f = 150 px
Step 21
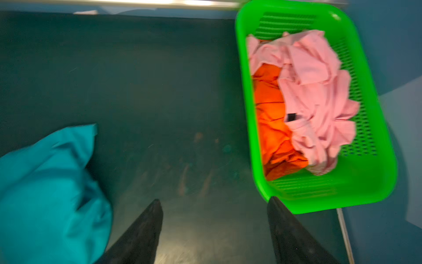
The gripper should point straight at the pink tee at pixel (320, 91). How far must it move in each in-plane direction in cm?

Right 23 cm, up 1 cm.

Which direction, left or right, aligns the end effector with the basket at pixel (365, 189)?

Right.

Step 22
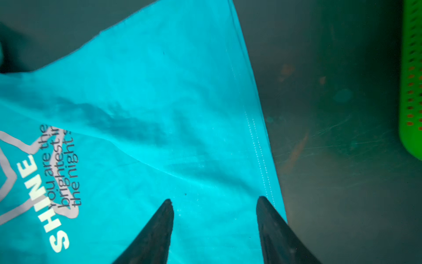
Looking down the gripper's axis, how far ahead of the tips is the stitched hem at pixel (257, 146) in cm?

9 cm.

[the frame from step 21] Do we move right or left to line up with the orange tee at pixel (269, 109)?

Right.

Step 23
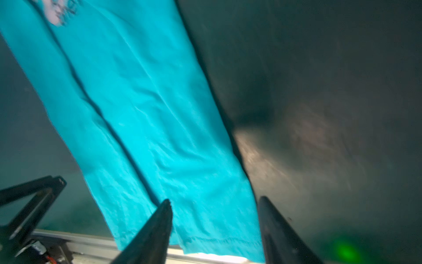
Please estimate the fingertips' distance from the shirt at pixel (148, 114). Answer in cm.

11 cm.

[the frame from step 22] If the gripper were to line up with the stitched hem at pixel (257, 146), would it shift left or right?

Right.

